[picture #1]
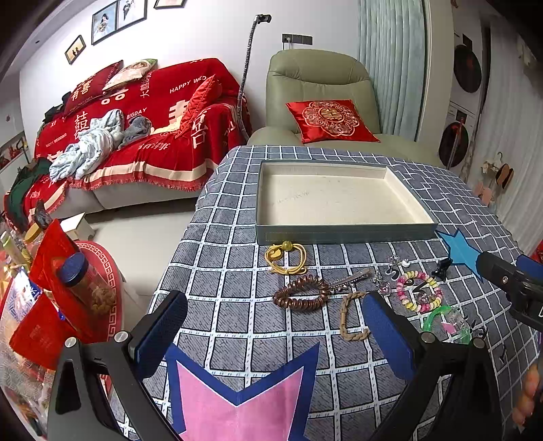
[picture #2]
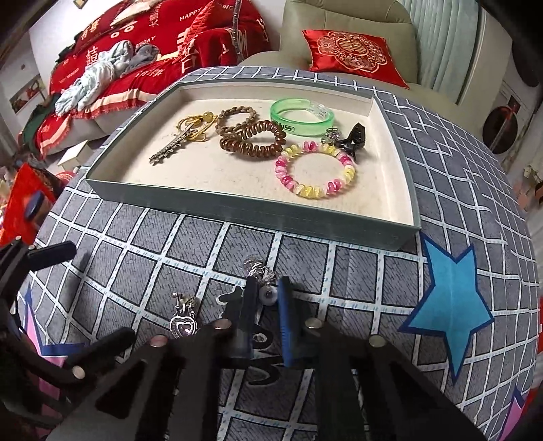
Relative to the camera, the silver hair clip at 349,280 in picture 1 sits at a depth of 22.8 cm.
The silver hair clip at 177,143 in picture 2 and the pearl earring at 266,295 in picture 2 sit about 17.8 cm from each other.
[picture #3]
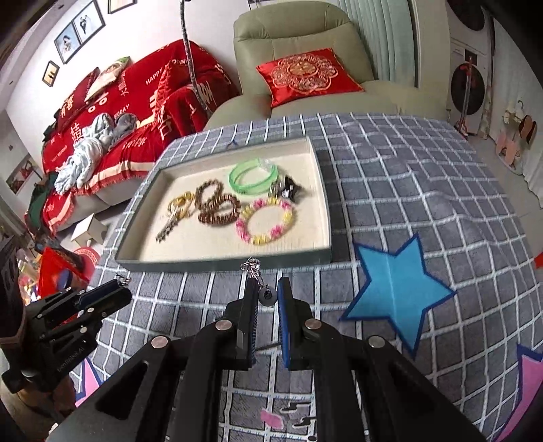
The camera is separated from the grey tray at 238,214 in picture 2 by 14.0 cm.
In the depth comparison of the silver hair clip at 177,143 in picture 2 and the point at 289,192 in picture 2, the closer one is the point at 289,192 in picture 2.
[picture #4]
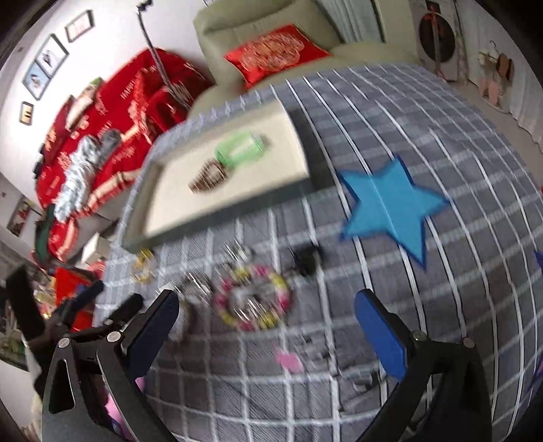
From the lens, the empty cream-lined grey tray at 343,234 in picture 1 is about 26.8 cm away.
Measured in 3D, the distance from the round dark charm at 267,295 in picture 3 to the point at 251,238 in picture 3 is 12.1 cm.
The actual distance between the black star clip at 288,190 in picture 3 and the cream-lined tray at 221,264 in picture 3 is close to 12.3 cm.
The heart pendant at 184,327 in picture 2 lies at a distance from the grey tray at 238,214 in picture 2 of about 8.3 cm.
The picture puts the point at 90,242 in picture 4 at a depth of 127.7 cm.
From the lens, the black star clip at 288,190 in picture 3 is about 25.9 cm away.
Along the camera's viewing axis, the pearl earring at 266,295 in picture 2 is 12.4 cm out.
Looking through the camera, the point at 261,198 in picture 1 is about 35.1 cm away.
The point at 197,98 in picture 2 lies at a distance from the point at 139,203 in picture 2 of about 20.6 cm.
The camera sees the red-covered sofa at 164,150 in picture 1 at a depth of 91.3 cm.
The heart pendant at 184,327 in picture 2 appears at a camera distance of 11.4 cm.
